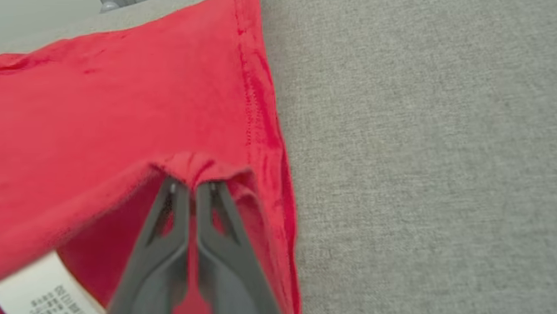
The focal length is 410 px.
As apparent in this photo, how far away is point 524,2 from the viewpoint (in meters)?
0.25

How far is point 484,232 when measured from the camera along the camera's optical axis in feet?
0.58

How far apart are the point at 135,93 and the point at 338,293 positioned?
6.54 inches

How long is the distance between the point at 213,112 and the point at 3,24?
700 mm

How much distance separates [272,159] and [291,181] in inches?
0.54

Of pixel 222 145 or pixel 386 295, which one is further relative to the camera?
pixel 222 145

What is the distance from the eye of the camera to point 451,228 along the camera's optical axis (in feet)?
0.59

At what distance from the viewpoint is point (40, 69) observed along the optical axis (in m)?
0.30

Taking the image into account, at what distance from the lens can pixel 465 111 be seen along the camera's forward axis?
21.3cm

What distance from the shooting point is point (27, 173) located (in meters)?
0.22

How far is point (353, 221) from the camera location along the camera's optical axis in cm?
18.5

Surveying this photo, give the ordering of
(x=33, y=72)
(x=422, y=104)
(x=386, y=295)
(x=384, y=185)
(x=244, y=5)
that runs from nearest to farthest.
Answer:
(x=386, y=295) < (x=384, y=185) < (x=422, y=104) < (x=244, y=5) < (x=33, y=72)

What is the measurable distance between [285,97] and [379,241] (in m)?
0.10

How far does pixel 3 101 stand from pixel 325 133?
0.792 ft

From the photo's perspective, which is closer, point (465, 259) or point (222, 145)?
point (465, 259)

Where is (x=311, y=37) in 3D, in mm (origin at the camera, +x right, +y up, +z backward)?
(20, 74, -266)

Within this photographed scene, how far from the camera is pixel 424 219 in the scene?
0.18m

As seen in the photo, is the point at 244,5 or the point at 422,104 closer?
the point at 422,104

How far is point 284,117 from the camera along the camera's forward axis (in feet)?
0.74

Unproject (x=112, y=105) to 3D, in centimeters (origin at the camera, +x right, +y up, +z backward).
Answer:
(-10.5, 3.3, -24.7)

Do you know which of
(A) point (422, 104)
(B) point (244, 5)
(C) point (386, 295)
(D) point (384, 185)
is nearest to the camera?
(C) point (386, 295)

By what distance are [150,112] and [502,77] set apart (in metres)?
0.18

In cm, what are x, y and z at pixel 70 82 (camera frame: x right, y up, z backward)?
(-15.1, 5.5, -27.6)
